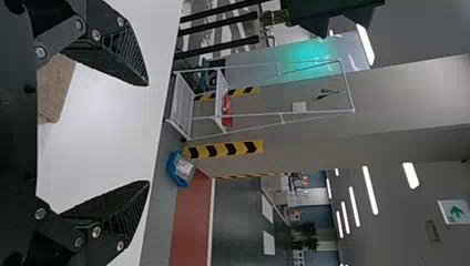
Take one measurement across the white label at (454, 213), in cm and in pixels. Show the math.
Physical span ≈ 23.0 cm
Edge pixels: (453, 199), (455, 224)
Span in pixels = √((455 - 453)² + (224 - 199)²) = 25 px
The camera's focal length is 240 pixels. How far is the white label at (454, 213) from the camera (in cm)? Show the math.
Distance from the camera = focal length × physical span / span in pixels = 240 × 23.0 / 25 = 220.8 cm
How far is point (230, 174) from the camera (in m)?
2.88
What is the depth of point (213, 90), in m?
2.68
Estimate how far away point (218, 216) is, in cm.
322.3
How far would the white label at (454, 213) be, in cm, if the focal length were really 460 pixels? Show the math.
Distance from the camera = focal length × physical span / span in pixels = 460 × 23.0 / 25 = 423.2 cm
